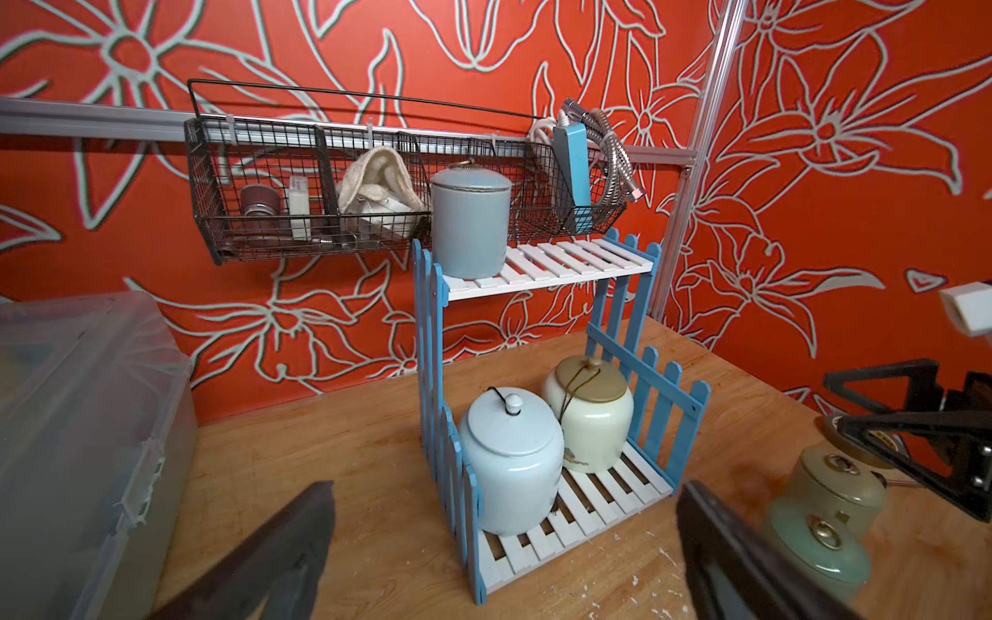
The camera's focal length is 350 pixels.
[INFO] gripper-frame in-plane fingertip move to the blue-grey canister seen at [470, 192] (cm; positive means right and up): [-3, 3]
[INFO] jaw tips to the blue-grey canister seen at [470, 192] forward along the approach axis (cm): 25
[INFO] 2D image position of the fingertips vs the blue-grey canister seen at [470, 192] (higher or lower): lower
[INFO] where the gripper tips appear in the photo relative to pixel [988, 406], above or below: below
